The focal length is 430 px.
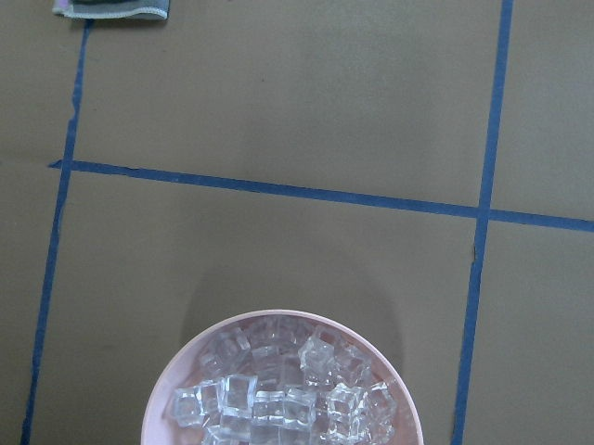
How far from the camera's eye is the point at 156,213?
0.417 metres

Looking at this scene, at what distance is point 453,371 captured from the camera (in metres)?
0.387

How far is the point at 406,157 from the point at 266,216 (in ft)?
0.467

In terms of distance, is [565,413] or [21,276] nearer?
[565,413]

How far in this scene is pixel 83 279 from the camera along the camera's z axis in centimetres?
41.9

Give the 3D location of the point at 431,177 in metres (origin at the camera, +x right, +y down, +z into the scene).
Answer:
(0.123, -0.040, 0.397)

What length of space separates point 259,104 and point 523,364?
0.341m

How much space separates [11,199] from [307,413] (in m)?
0.355

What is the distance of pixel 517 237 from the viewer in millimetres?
388

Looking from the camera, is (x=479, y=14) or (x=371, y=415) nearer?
(x=371, y=415)

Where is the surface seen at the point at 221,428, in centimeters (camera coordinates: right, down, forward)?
(-6.0, 16.3, 33.6)

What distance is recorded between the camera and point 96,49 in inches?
16.92

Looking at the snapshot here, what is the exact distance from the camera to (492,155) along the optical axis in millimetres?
393

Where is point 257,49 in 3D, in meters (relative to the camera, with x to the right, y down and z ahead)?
(-0.039, -0.167, 0.416)

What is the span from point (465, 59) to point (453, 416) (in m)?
0.327

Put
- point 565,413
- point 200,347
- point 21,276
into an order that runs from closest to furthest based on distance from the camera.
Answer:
point 200,347, point 565,413, point 21,276

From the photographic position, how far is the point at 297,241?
0.404 m

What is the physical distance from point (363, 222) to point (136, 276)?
22.4 centimetres

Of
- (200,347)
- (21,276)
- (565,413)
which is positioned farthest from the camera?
(21,276)

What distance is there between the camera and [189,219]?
16.28 inches

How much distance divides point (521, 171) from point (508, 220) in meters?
0.046

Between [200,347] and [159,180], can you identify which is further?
[159,180]

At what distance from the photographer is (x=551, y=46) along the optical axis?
0.393 metres
